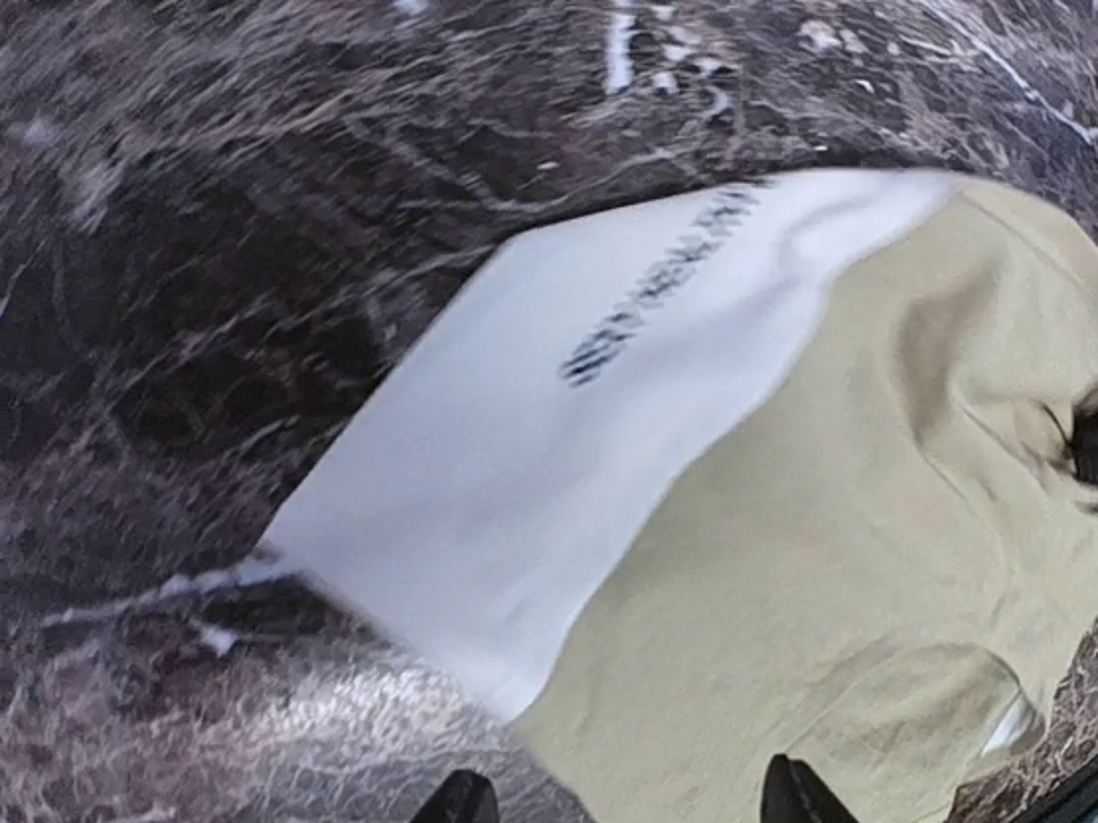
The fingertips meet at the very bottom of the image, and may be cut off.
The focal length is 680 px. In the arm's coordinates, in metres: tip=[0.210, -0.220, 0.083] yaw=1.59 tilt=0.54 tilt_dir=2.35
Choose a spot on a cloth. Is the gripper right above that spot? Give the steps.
Cloth: at (743, 525)
Spot straight below the gripper: (510, 646)
Offset right in the image ≈ 0.065 m
Offset up in the image ≈ 0.024 m
Image right, in the arm's axes = (cos(yaw), sin(yaw)) = (cos(1.59), sin(1.59)) = (-0.019, 1.000)
Image up, in the arm's axes = (-sin(yaw), cos(yaw)) = (-1.000, -0.019)
Move = offset right · image right + offset up · image up = 0.065 · (-0.019, 1.000) + 0.024 · (-1.000, -0.019) = (-0.025, 0.065) m
Target = tip + move = (0.210, -0.220) + (-0.025, 0.065) = (0.185, -0.155) m
Length of the move = √((-0.025)² + 0.065²) = 0.070 m
Lined up (within 0.02 m)? 0.070 ≥ 0.02, so no
